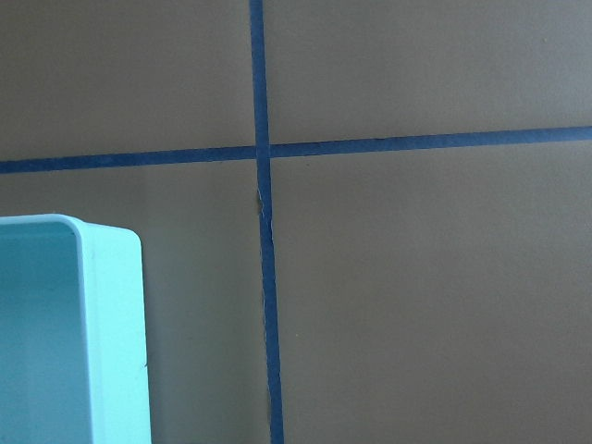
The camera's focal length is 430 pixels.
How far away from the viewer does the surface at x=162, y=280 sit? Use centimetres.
32.7 centimetres.
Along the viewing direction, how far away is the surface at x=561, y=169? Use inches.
12.7 inches.
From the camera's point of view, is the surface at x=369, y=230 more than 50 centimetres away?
No.
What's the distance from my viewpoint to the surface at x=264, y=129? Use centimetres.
32.7 centimetres.
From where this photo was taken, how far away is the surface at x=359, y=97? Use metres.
0.326 metres.
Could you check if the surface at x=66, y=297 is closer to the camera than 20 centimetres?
No.
